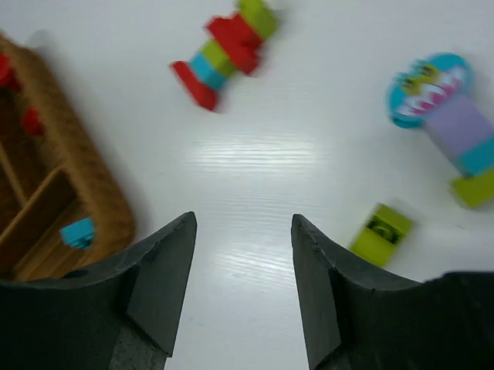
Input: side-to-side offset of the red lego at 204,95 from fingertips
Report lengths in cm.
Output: 4.8 cm left.
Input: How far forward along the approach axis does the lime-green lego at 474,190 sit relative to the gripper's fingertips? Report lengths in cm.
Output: 5.8 cm.
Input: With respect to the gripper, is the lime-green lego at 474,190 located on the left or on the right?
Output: Right.
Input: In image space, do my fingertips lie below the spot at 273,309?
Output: No.
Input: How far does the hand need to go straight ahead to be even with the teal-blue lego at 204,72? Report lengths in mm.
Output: 213 mm.
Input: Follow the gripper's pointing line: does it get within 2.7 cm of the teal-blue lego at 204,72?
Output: No.
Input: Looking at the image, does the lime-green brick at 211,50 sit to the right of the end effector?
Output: No.
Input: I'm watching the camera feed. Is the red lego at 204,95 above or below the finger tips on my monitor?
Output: Above.
